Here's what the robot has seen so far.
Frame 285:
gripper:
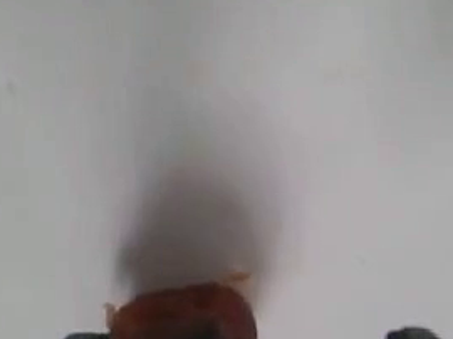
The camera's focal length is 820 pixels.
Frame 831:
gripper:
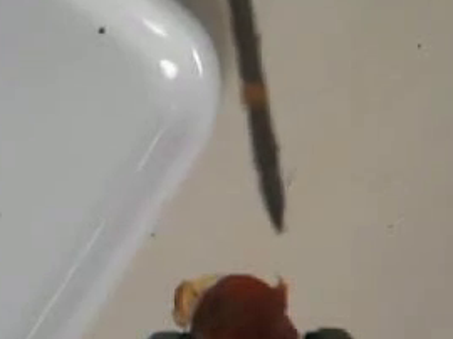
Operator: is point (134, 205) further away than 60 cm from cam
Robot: No
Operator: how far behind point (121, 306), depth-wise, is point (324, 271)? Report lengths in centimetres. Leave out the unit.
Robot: 4.5
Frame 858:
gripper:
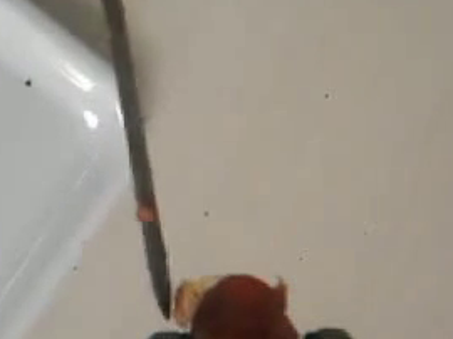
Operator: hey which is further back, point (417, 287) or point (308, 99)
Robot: point (417, 287)
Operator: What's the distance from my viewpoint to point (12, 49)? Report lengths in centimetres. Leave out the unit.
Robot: 25.3
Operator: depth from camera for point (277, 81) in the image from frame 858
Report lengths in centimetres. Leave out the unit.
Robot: 32.0
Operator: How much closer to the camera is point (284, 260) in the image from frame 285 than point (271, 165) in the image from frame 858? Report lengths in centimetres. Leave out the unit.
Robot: 18.1
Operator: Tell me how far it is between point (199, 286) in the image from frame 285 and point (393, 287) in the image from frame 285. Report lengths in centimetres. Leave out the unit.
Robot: 3.7
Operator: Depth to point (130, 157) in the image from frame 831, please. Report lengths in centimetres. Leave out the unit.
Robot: 25.7
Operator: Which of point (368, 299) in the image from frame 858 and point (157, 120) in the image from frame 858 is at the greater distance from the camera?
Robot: point (368, 299) in the image from frame 858
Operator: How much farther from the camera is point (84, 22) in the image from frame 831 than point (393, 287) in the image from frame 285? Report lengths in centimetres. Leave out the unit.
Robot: 8.1
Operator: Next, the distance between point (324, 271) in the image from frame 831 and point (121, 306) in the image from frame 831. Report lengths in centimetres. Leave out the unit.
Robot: 8.6
